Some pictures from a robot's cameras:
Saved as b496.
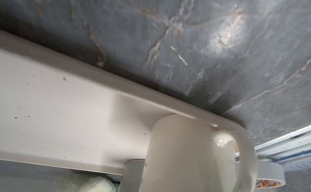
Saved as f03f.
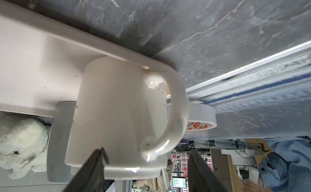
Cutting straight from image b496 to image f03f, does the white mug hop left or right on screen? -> left
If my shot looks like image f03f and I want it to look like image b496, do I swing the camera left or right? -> left
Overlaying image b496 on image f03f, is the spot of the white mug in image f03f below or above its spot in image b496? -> above
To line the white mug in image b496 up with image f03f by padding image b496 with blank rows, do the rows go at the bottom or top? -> bottom
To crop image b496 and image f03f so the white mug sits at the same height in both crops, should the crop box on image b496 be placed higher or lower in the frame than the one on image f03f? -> lower
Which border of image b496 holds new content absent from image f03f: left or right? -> left
